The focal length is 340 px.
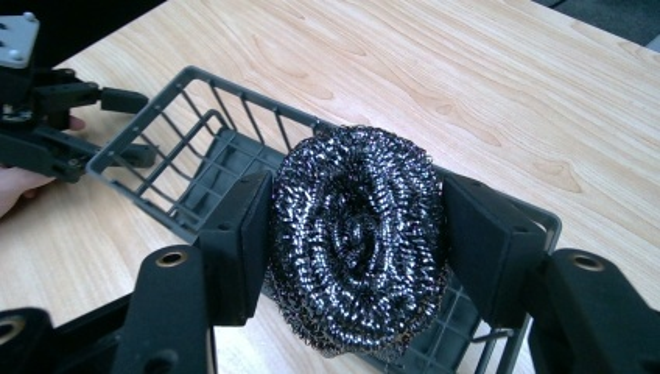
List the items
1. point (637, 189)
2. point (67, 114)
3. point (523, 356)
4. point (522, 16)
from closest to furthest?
1. point (523, 356)
2. point (637, 189)
3. point (67, 114)
4. point (522, 16)

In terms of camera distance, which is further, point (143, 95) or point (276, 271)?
point (143, 95)

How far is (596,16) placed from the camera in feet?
3.435

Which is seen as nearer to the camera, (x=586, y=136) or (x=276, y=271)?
(x=276, y=271)

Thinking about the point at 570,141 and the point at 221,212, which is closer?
the point at 221,212

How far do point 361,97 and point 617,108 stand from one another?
21.8cm

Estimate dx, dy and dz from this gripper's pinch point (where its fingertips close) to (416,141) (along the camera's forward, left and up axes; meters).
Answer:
(0.182, -0.067, 0.046)

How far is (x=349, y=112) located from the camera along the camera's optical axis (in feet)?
1.039

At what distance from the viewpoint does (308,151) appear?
9.6 cm

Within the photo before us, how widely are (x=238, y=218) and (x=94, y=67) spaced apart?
430 millimetres

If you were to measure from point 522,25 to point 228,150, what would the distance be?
0.318 m

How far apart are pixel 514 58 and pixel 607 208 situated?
16.2cm

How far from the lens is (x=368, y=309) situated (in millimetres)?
83

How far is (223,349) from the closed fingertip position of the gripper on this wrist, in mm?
181

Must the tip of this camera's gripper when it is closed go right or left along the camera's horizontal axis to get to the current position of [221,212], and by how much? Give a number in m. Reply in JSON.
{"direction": "left", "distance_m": 0.033}

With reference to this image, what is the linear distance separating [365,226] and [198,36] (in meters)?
0.387

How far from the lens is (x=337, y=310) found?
82 millimetres

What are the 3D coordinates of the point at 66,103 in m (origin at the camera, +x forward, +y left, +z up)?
(0.290, 0.228, 0.072)

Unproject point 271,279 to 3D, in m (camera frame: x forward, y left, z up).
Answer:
(0.092, 0.016, -0.025)

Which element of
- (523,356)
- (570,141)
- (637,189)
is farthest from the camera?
(570,141)

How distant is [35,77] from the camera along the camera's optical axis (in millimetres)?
277

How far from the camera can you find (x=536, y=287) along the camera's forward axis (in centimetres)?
6.9

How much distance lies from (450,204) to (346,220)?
0.095 feet

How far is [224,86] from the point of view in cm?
21.2

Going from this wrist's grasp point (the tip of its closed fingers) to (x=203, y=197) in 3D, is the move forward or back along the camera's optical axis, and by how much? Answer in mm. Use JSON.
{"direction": "forward", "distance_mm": 145}

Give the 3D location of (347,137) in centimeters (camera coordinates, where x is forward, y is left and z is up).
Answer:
(9.7, -0.5, 1.4)

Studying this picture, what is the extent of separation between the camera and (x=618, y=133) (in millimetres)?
276
